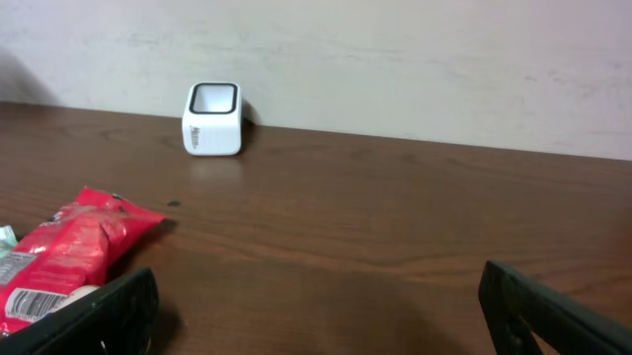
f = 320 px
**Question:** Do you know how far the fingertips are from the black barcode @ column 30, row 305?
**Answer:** 256 mm

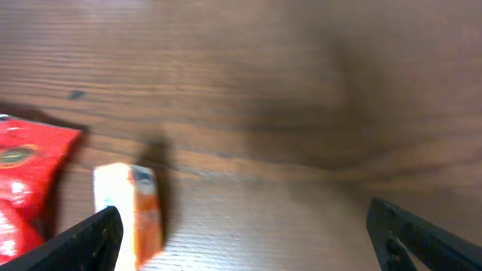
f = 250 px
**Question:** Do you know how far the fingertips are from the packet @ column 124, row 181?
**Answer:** 112 mm

